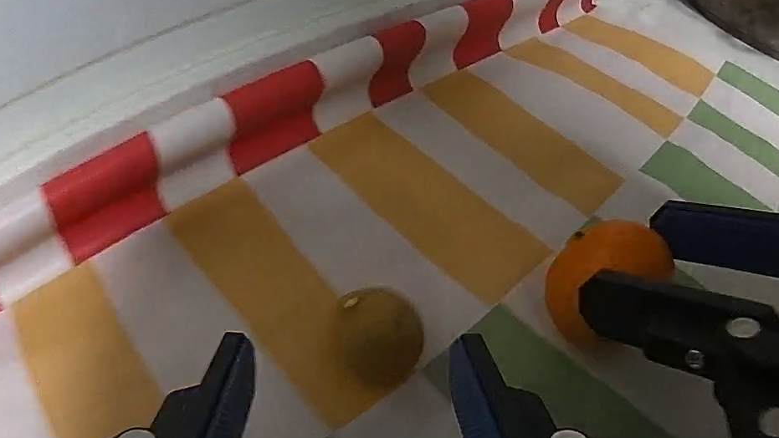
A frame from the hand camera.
camera-to-dull brown-green kiwi seen at column 379, row 335 distance (metres) ... 0.136
breadth of the dull brown-green kiwi seen at column 379, row 335 (metres) ... 0.025
